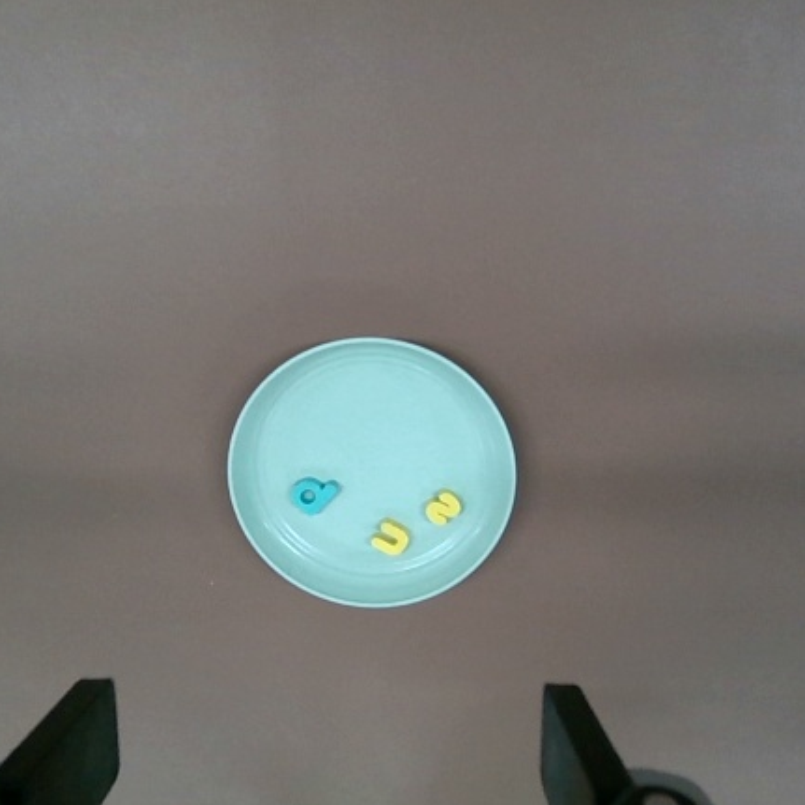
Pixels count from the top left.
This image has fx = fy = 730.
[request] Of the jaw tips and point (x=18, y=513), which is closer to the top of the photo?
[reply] point (x=18, y=513)
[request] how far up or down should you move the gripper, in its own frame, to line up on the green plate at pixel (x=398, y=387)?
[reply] 54 mm up
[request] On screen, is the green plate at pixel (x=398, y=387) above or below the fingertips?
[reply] above
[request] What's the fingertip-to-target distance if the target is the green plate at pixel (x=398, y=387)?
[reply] about 345 mm
